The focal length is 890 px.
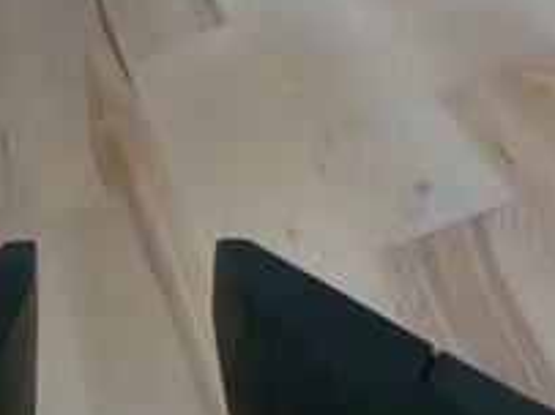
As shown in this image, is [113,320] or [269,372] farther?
[113,320]

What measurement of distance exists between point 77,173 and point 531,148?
0.14 metres

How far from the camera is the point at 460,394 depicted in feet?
0.25

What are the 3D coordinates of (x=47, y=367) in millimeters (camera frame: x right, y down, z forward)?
(-68, 48, 262)

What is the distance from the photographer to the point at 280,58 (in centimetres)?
32.8

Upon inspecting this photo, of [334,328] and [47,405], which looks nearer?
[334,328]

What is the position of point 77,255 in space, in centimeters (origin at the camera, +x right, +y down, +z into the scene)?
(-6.5, 1.6, 28.8)

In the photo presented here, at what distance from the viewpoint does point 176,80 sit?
333 millimetres

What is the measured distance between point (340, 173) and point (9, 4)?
0.20 metres

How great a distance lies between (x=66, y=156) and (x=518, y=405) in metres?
0.27

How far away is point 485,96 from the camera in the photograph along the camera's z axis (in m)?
0.29

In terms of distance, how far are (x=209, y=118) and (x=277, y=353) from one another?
23.3 centimetres

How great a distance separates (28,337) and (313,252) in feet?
0.61

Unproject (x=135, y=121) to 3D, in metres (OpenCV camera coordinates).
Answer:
(-0.052, -0.031, 0.324)

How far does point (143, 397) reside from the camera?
249 mm

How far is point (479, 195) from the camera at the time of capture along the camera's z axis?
270mm

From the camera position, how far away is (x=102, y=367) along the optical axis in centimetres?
25.8

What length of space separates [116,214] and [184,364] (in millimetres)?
65

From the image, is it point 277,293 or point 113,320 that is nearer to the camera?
point 277,293

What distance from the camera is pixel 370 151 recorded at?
0.950ft

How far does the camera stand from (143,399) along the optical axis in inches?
9.79
